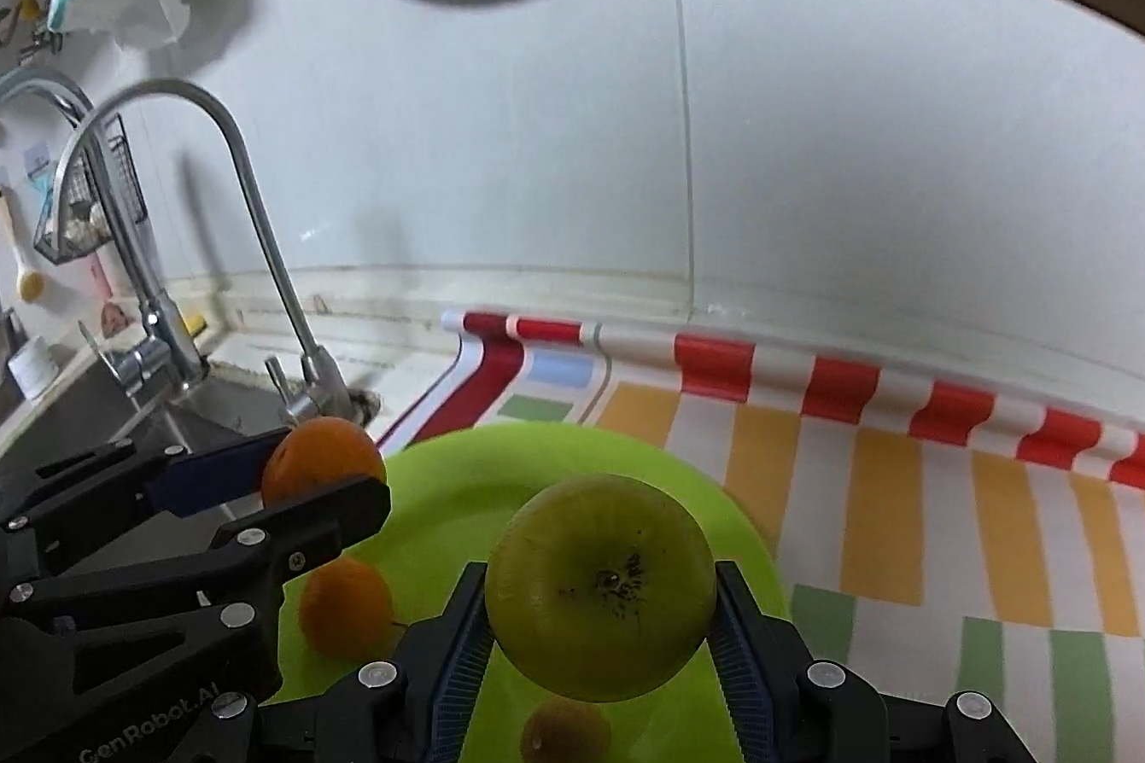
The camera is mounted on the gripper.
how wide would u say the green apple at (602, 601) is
My estimate is 4.4 centimeters.
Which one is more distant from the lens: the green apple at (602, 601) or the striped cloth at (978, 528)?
Probably the striped cloth.
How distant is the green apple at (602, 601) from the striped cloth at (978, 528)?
I'd say 21.3 centimeters.
